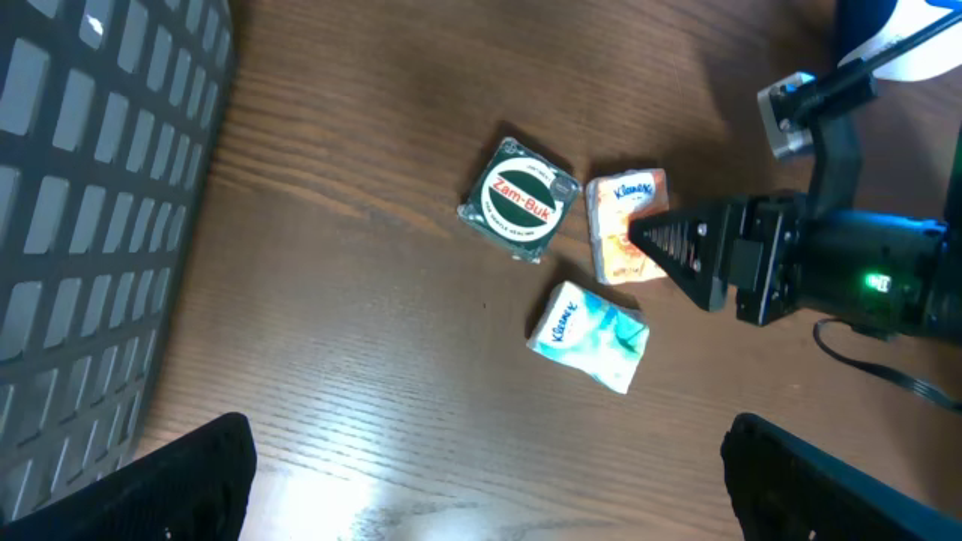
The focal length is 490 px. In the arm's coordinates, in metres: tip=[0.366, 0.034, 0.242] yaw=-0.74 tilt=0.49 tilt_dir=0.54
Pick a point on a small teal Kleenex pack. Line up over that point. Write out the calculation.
Small teal Kleenex pack: pixel (589, 335)
Going straight down, the gripper lands at: (428, 325)
Offset right in the image: about 0.105 m
Offset up in the image: about -0.004 m
Image right, in the arm's axes = (cos(yaw), sin(yaw)) = (cos(-0.74), sin(-0.74)) = (0.738, -0.674)
Image up, in the arm's axes = (-sin(yaw), cos(yaw)) = (0.674, 0.738)
Move = offset right * image right + offset up * image up = 0.105 * (0.738, -0.674) + (-0.004) * (0.674, 0.738) = (0.075, -0.074) m
New position = tip + move = (0.366, 0.034) + (0.075, -0.074) = (0.441, -0.040) m
Length of the move = sqrt(0.075^2 + (-0.074)^2) = 0.105 m
Lined up before moving (within 0.02 m)? 0.105 >= 0.02, so no
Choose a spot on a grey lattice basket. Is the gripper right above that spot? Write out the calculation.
Grey lattice basket: pixel (117, 65)
Going straight down, the gripper lands at: (428, 325)
Offset right in the image: about -0.122 m
Offset up in the image: about 0.110 m
Image right, in the arm's axes = (cos(yaw), sin(yaw)) = (cos(-0.74), sin(-0.74)) = (0.738, -0.674)
Image up, in the arm's axes = (-sin(yaw), cos(yaw)) = (0.674, 0.738)
Move = offset right * image right + offset up * image up = -0.122 * (0.738, -0.674) + 0.110 * (0.674, 0.738) = (-0.016, 0.163) m
New position = tip + move = (0.366, 0.034) + (-0.016, 0.163) = (0.350, 0.197) m
Length of the move = sqrt((-0.016)^2 + 0.163^2) = 0.164 m
Lined up (within 0.02 m)? 0.164 >= 0.02, so no
